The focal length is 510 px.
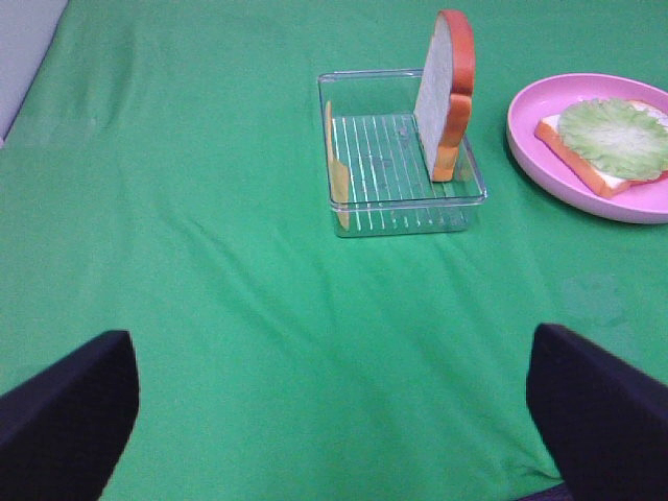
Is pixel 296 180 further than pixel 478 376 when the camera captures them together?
Yes

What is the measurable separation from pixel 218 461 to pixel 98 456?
26.2cm

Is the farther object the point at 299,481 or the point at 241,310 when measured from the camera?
the point at 241,310

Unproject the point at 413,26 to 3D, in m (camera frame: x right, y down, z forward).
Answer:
(0.109, -0.269, 0.694)

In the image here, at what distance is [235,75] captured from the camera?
616 mm

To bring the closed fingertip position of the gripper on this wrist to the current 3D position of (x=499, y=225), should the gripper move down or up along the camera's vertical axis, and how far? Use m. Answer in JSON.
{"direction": "up", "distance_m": 0.033}

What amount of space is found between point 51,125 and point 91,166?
0.084m

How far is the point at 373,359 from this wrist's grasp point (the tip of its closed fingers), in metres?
0.275

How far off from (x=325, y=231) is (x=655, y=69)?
1.581 feet

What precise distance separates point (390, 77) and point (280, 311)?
0.287 m

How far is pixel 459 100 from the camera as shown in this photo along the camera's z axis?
434 millimetres

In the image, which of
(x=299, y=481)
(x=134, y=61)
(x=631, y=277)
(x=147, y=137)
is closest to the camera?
(x=299, y=481)

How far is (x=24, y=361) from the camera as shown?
0.382 metres

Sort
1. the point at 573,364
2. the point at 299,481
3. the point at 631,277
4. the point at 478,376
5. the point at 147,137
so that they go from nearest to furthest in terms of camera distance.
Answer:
the point at 573,364 → the point at 299,481 → the point at 478,376 → the point at 631,277 → the point at 147,137

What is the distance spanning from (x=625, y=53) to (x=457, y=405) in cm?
53.6

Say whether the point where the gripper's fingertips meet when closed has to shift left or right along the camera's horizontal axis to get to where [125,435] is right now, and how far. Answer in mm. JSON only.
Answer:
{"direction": "left", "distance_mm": 45}

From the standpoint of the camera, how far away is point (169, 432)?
0.351 meters

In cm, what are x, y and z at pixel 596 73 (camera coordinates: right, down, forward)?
(29.2, -17.0, 57.5)

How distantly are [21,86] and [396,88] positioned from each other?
1.355ft

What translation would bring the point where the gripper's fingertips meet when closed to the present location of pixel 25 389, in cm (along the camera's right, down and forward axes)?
(-5.2, -0.4, -3.2)

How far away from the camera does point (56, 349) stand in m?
0.388

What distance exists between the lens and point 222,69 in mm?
623

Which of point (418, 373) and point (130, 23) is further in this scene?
point (130, 23)

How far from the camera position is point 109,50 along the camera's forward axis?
643 millimetres

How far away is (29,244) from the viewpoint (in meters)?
0.449

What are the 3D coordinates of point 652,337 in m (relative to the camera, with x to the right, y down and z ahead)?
(0.248, 0.085, 0.402)

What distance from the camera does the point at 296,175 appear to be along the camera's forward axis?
0.510m
